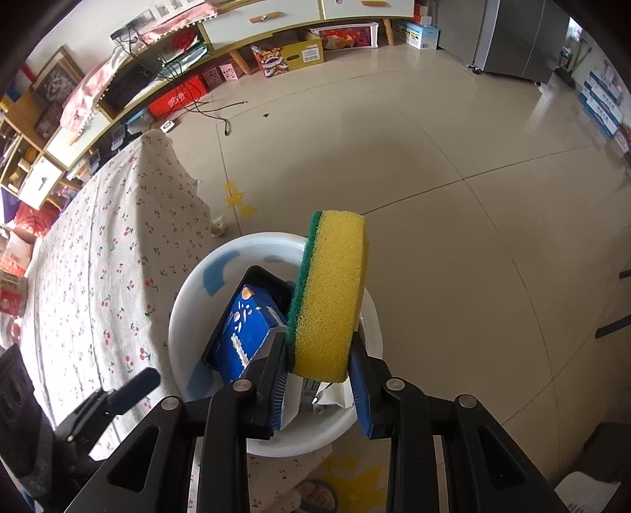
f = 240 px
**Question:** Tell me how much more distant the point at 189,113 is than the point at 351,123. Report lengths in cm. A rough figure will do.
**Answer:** 15

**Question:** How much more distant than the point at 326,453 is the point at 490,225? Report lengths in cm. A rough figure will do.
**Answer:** 19

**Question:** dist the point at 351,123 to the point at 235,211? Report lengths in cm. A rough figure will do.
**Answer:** 42

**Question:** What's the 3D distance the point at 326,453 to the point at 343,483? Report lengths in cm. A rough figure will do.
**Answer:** 20

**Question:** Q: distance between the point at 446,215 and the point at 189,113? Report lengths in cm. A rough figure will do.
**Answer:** 106

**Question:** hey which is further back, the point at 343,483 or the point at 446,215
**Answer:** point at 446,215

